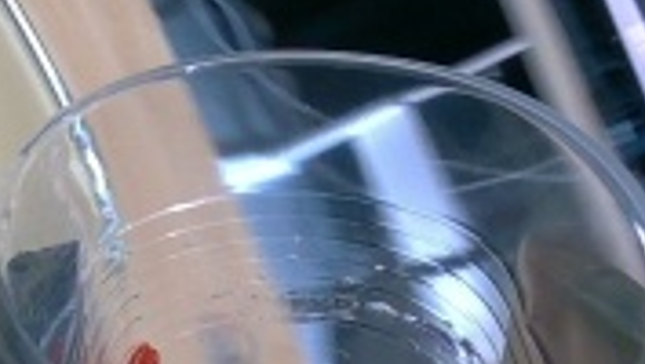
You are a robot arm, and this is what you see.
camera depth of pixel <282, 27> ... 226.2 cm.
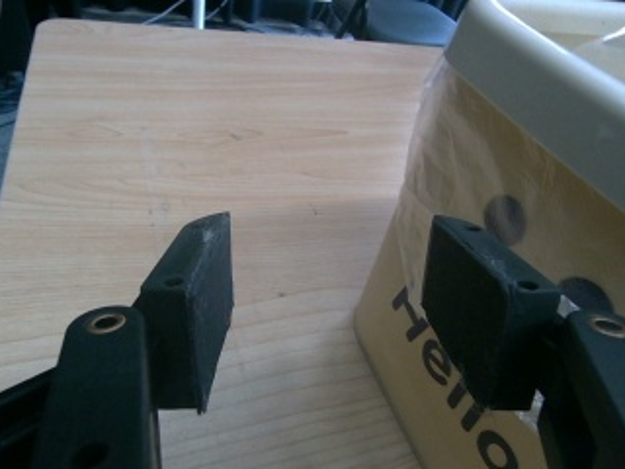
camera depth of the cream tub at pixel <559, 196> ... 9.8 cm.
